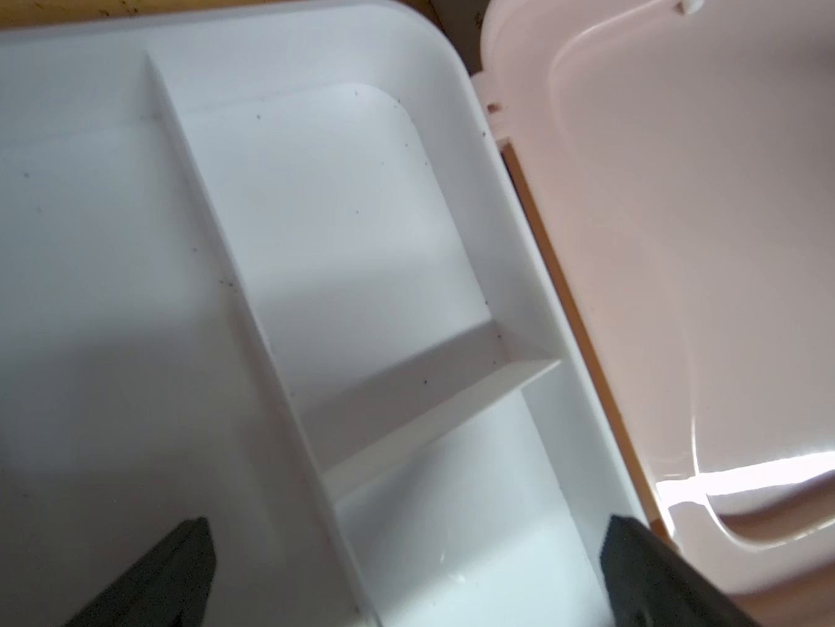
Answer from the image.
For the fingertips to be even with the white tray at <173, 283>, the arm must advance 4.0 cm.
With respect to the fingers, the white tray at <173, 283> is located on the left.
